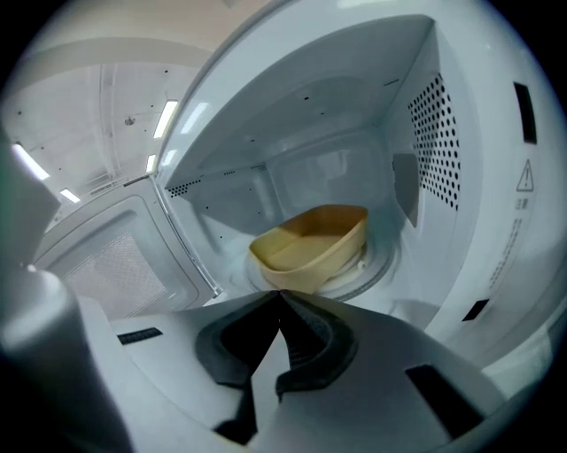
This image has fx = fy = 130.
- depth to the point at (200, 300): 21.4 centimeters
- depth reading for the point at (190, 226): 20.2 centimeters
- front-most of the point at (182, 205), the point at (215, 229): the point at (182, 205)
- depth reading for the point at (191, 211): 20.2 centimeters
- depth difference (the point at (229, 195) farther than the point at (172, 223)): 10.0 centimeters
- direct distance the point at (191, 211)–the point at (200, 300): 16.8 centimeters
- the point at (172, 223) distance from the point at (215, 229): 8.1 centimeters
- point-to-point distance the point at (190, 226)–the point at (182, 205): 3.8 centimeters
